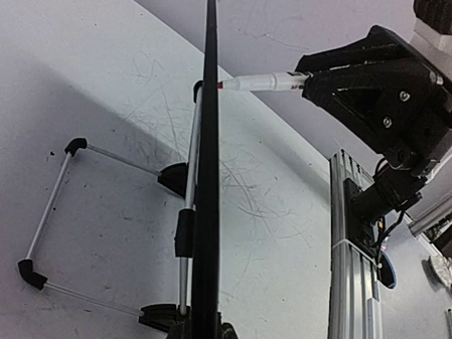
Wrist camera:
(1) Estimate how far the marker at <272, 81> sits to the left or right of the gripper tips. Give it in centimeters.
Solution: right 3.6
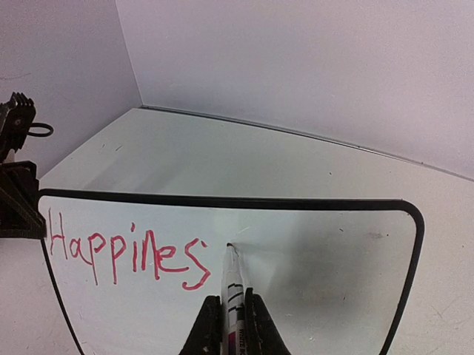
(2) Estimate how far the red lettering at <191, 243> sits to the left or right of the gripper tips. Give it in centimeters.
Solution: left 2.6
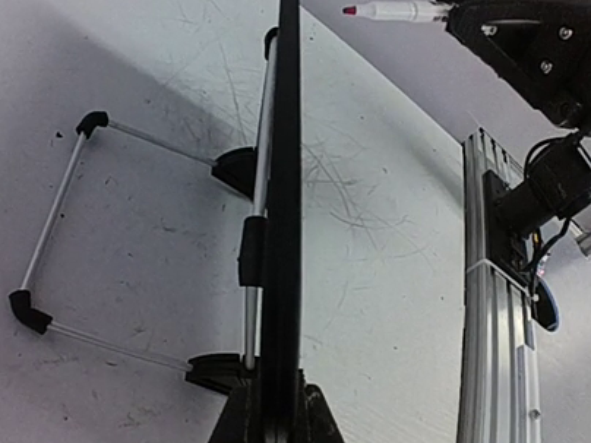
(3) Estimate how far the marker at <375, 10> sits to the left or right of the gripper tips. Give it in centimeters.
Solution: right 4.1
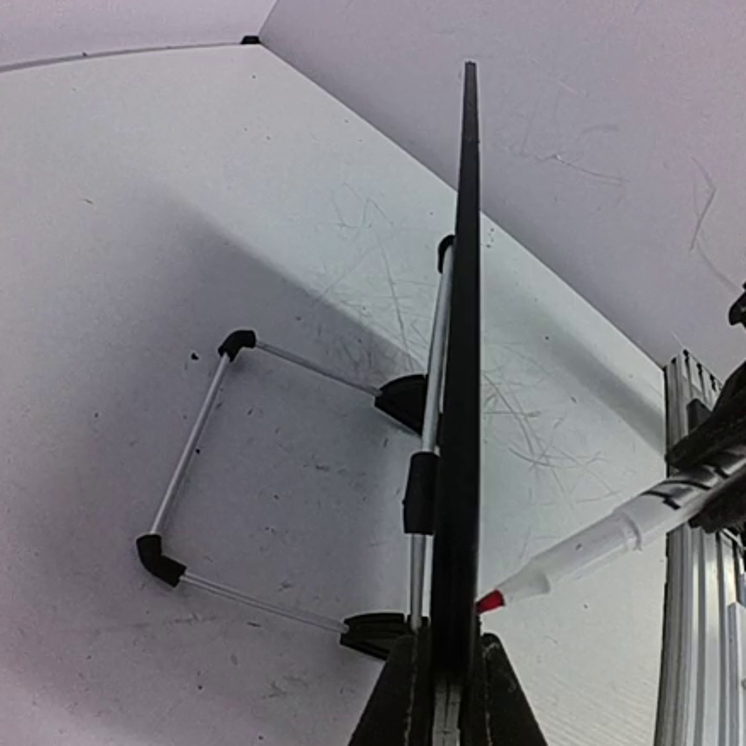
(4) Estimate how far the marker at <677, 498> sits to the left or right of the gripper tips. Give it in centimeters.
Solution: right 4.6
